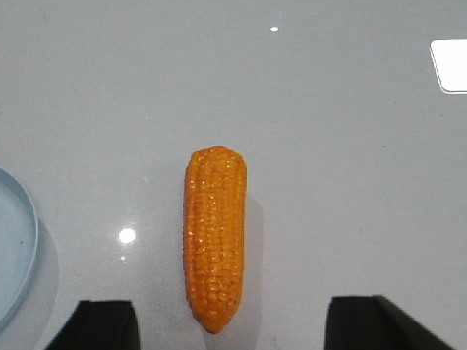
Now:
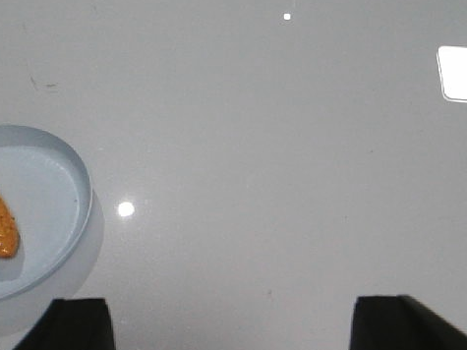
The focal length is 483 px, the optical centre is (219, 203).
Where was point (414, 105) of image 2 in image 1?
[410, 103]
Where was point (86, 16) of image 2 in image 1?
[33, 31]
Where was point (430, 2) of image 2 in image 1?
out of view
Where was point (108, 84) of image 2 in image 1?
[59, 103]
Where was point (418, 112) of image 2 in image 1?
[416, 111]
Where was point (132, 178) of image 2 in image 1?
[88, 209]
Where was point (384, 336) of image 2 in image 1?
on the gripper
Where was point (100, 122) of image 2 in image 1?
[50, 147]
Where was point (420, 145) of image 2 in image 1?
[422, 148]
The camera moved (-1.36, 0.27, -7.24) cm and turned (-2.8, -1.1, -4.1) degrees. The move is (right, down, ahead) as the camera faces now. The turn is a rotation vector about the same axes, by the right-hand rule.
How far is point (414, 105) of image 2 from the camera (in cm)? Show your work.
Same point in image 1: (410, 103)
Lens distortion: small
Without the rotation = (410, 103) rotated by (2.8, 1.1, 4.1) degrees = (431, 92)
Parallax in x = 431 - 414 = 17 px
Pixels from centre = 431 - 219 = 212 px
Depth = (focal length × move right - pixels from centre × move ahead) / parallax = (483 × (-1.36) - 212 × (-7.24)) / 17 = (-656.88 - (-1534.88)) / 17 = 878 / 17 = 51.6 cm
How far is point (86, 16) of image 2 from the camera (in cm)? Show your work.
Same point in image 1: (33, 31)
Lens distortion: small
Without the rotation = (33, 31) rotated by (2.8, 1.1, 4.1) degrees = (54, -8)
Parallax in x = 54 - 86 = -32 px
Pixels from centre = 54 - 219 = -165 px
Depth = (focal length × move right - pixels from centre × move ahead) / parallax = (483 × (-1.36) - (-165) × (-7.24)) / (-32) = (-656.88 - 1194.6) / (-32) = -1851.48 / (-32) = 57.9 cm
